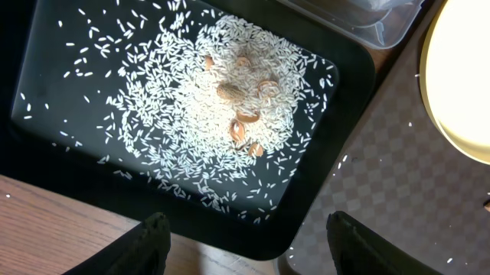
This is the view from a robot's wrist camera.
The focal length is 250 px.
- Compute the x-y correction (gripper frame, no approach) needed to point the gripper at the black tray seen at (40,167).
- left 16.5 centimeters; down 3.6 centimeters
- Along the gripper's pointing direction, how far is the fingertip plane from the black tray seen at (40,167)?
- 9.5 centimeters
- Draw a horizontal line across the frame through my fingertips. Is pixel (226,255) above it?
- no
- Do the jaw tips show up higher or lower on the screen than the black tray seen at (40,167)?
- lower
